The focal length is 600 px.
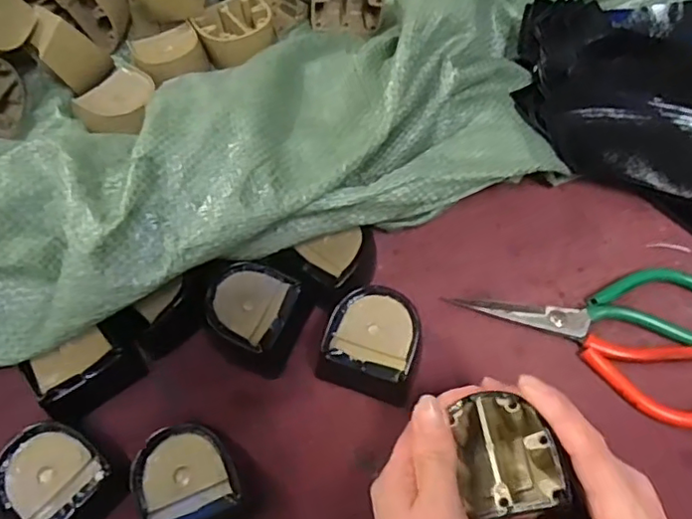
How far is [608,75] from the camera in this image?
47.6 centimetres

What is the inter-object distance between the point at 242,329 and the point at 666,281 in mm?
300

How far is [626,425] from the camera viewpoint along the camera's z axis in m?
0.394

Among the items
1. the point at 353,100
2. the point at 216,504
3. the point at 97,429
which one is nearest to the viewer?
the point at 216,504

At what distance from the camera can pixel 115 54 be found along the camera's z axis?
526mm

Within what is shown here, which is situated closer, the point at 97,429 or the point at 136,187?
the point at 136,187

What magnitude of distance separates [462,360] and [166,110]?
0.252 meters

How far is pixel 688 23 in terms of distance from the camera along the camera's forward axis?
1.592 feet

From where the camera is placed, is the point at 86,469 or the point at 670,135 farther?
the point at 670,135

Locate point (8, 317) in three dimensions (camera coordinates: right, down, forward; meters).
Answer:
(-0.198, 0.034, 0.350)

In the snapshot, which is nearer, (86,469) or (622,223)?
(86,469)

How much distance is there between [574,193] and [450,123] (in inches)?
4.27

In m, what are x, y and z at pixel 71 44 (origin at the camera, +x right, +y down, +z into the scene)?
(-0.220, -0.172, 0.476)

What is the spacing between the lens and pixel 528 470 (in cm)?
32.2

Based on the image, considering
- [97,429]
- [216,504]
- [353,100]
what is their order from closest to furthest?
[216,504] → [97,429] → [353,100]

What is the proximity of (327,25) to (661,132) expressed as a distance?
299 millimetres

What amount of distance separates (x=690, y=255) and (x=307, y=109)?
0.299 metres

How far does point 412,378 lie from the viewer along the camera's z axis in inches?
15.92

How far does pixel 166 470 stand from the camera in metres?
0.341

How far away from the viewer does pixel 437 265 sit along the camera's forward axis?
0.441m

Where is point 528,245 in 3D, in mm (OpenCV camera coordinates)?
(135, -11, 444)

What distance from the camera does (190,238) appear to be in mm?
344

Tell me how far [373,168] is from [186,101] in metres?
0.137
